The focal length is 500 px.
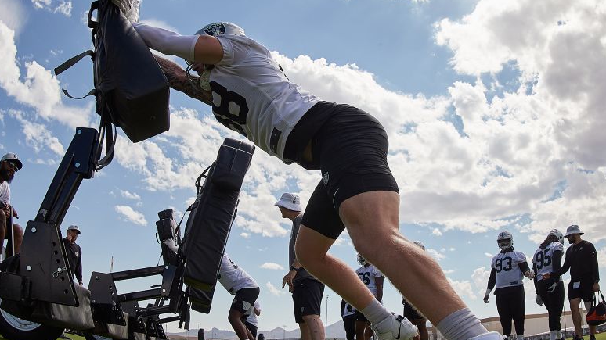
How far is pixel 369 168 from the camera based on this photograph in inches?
86.4

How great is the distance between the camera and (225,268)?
8.96m

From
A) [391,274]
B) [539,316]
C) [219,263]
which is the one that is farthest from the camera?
[539,316]

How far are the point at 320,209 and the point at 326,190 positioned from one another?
49 centimetres

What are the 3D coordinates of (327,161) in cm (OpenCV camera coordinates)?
(11, -4, 234)

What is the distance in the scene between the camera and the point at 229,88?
2.78 meters

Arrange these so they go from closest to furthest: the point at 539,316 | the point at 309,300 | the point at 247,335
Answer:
the point at 309,300 < the point at 247,335 < the point at 539,316

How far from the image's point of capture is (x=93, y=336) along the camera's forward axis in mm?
5647

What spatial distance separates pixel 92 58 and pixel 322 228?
64.2 inches

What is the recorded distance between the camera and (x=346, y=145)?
2294mm

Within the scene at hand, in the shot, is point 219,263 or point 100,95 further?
point 219,263

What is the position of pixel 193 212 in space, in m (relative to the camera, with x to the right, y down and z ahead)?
(-1.25, 0.49, 5.71)

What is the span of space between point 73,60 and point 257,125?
3.80ft

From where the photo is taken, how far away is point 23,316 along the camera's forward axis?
2.92 m

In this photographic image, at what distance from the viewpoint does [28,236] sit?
113 inches

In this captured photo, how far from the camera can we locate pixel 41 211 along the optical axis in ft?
9.49

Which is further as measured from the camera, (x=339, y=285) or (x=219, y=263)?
(x=219, y=263)

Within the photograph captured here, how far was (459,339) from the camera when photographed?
1898mm

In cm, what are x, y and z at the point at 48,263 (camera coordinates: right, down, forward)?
(-149, 54, 292)

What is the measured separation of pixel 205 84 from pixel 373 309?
168 cm

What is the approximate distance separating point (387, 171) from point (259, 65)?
1.00 meters

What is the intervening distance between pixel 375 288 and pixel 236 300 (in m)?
3.50

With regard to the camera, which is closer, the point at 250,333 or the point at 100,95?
the point at 100,95
